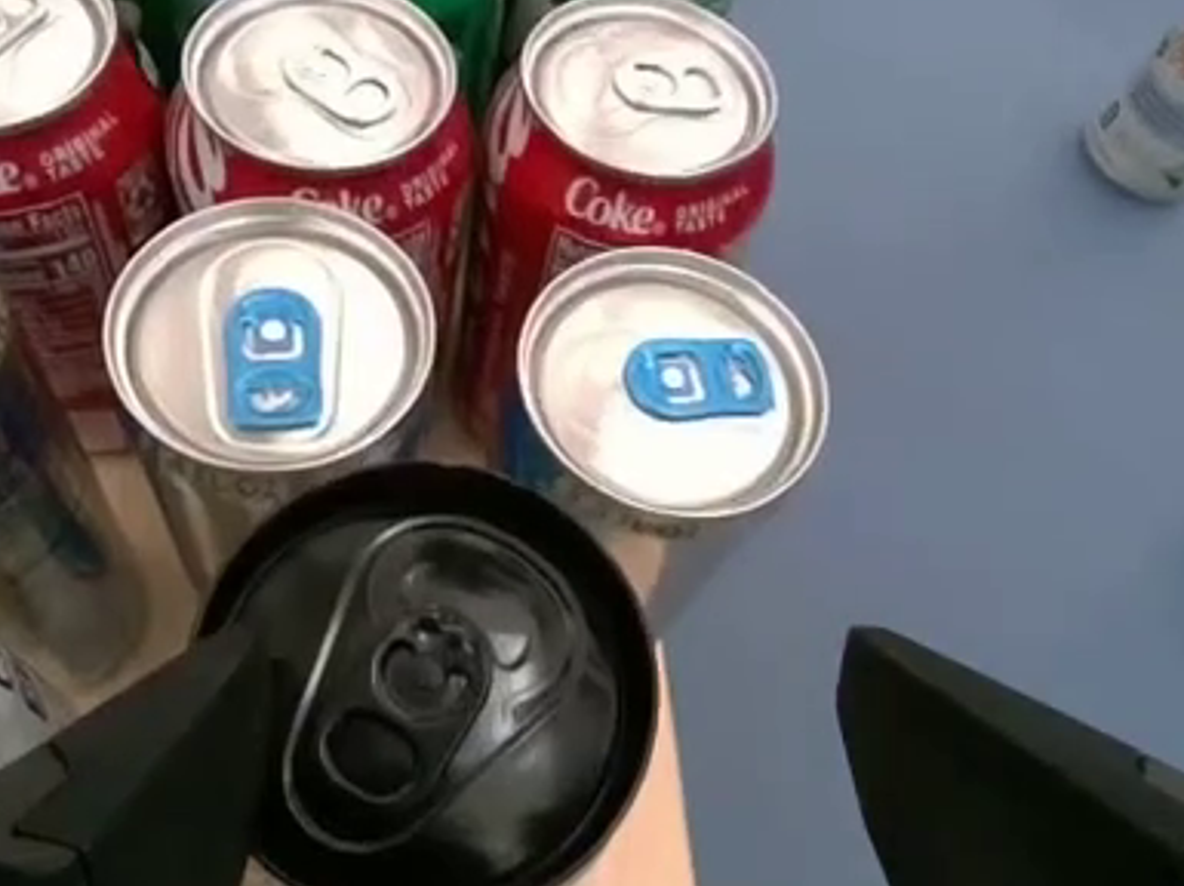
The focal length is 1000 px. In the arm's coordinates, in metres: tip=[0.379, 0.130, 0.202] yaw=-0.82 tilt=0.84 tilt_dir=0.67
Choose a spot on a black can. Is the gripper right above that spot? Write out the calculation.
Black can: at (425, 693)
Where the gripper would land: (548, 711)
Gap right in the picture ≈ -0.015 m
Gap up in the picture ≈ 0.002 m
Picture right, in the arm's axes = (cos(yaw), sin(yaw)) = (cos(-0.82), sin(-0.82)) = (0.682, -0.731)
Picture up, in the arm's axes = (-sin(yaw), cos(yaw)) = (0.731, 0.682)
Move = gap right × picture right + gap up × picture up = -0.015 × (0.682, -0.731) + 0.002 × (0.731, 0.682) = (-0.009, 0.012) m
Goal = tip + move = (0.379, 0.130) + (-0.009, 0.012) = (0.370, 0.142) m
Distance to move = √((-0.009)² + 0.012²) = 0.015 m
Lined up (within 0.02 m)? 0.015 < 0.02, so yes
